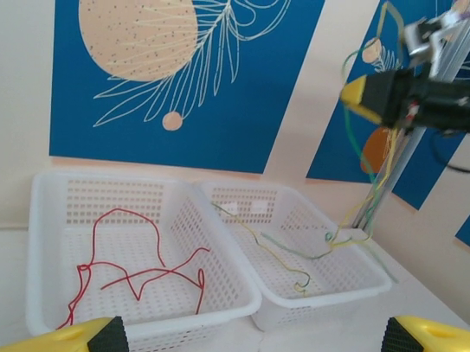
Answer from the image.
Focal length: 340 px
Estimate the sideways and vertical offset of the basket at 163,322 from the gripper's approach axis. It's 9.5 cm left and 19.6 cm down in the gripper's frame.
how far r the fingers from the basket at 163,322 The basket at 163,322 is 29.8 cm away.
